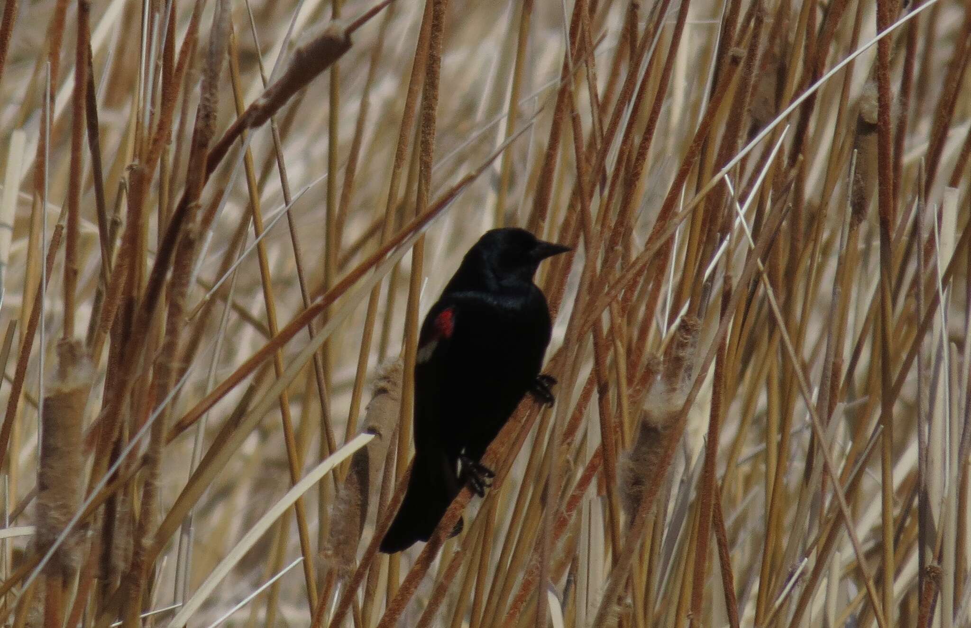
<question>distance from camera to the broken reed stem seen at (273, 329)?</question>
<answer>I'd estimate 95.4cm.</answer>
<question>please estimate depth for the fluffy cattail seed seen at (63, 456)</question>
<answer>It's 73.1cm away.</answer>
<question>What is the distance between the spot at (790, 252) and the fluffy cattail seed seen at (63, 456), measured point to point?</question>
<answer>Around 51.1cm, point to point.</answer>
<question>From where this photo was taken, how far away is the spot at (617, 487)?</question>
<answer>It's 90.3cm away.</answer>
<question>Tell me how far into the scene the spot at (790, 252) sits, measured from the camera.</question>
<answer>Maybe 100.5cm.</answer>
